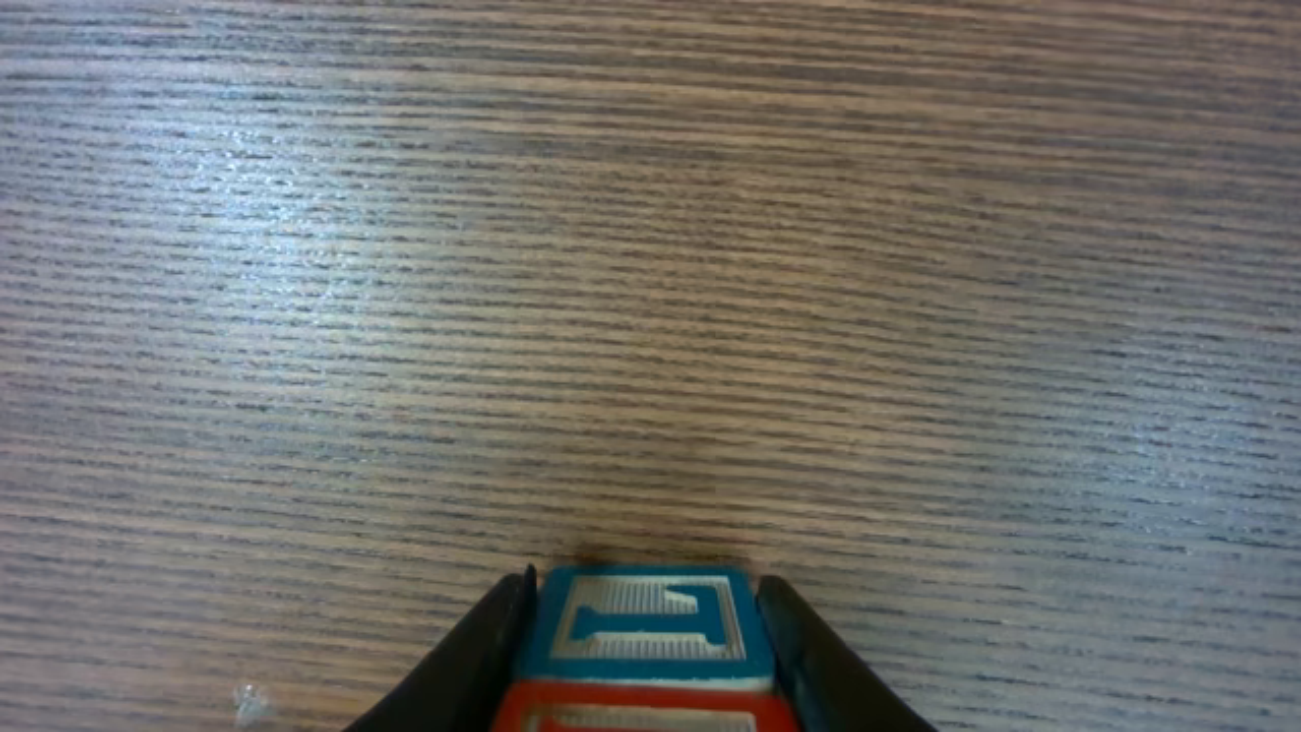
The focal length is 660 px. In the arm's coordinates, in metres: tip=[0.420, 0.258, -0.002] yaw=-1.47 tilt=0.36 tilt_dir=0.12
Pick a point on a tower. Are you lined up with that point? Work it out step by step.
Tower: pixel (641, 615)
Spot straight below the gripper: (642, 606)
Offset right in the picture ~ 0.000 m
Offset up in the picture ~ 0.003 m
Picture right, in the arm's axes = (cos(yaw), sin(yaw)) = (cos(-1.47), sin(-1.47)) = (0.101, -0.995)
Picture up, in the arm's axes = (-sin(yaw), cos(yaw)) = (0.995, 0.101)
Move = offset right * picture right + offset up * picture up = 0.000 * (0.101, -0.995) + 0.003 * (0.995, 0.101) = (0.003, 0.000) m
Goal = tip + move = (0.420, 0.258) + (0.003, 0.000) = (0.423, 0.258) m
Distance to move = sqrt(0.003**2 + 0.000**2) = 0.003 m
Lined up (within 0.02 m)? 0.003 < 0.02, so yes
